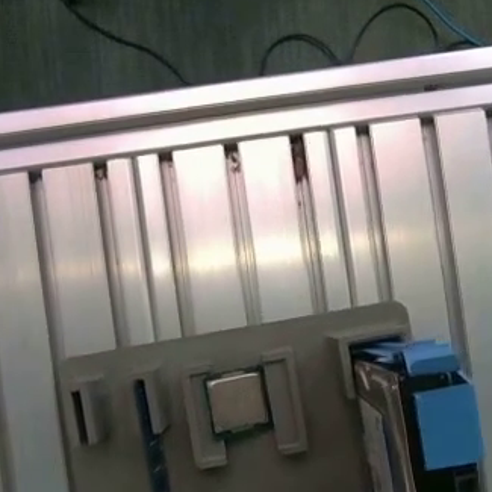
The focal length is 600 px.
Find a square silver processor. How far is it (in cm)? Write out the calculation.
Position in the image: (235, 395)
Edge pixels: (231, 372), (242, 429)
Apparent size = sqrt((242 - 231)^2 + (429 - 372)^2) = 58 px
Physical size ≈ 3.3 cm
Distance from the camera = focal length * physical size / apparent size = 600 * 3.3 / 58 = 34.1 cm
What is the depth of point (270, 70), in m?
1.213
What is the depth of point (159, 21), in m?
1.214
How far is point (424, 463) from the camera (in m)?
0.201
